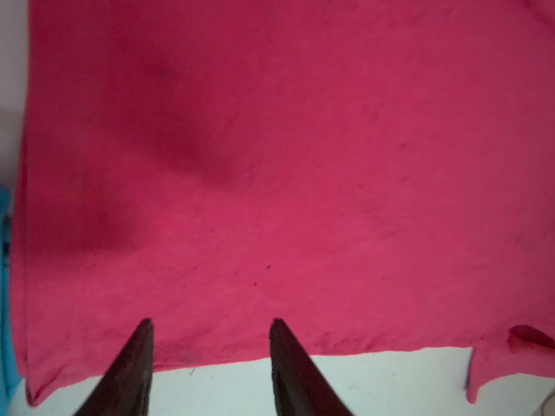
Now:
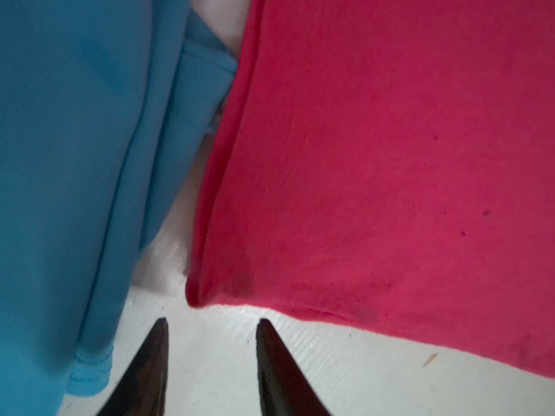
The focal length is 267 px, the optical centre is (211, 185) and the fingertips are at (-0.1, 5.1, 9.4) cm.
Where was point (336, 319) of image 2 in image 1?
[166, 367]
